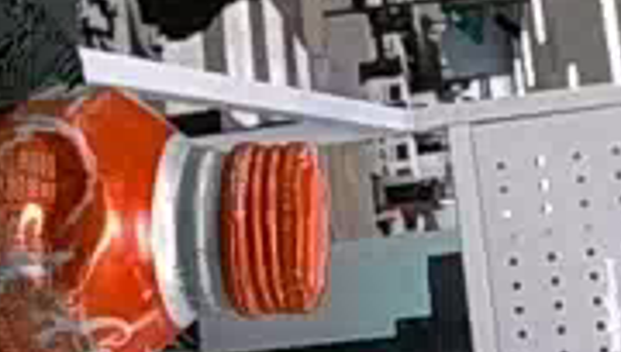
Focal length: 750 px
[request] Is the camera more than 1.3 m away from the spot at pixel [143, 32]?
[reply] Yes
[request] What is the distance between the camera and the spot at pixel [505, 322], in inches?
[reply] 18.9 in
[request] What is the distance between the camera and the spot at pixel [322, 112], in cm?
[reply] 45.5 cm
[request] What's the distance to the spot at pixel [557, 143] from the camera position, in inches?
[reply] 19.3 in
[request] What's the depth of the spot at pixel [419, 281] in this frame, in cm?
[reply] 223.3 cm
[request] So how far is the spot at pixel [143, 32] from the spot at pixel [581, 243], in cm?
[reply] 300.5 cm
